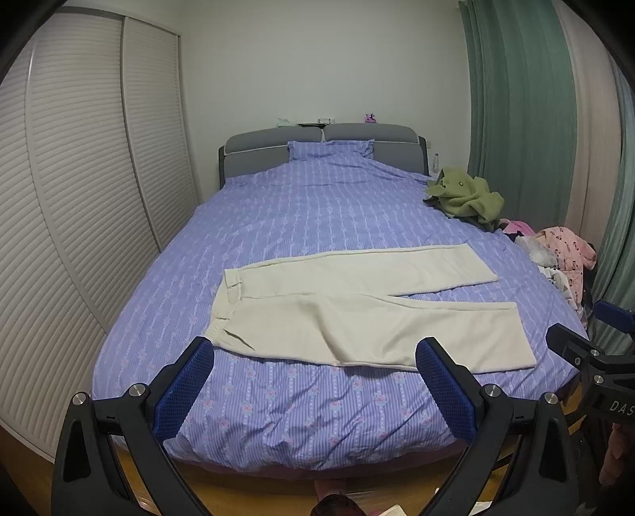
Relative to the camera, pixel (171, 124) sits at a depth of 1.686 m.
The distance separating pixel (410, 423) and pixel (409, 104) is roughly 2.536 m.
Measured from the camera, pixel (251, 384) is 0.494 m away.
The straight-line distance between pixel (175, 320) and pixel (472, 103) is 2.914 m.
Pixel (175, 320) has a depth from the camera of 0.648 m.
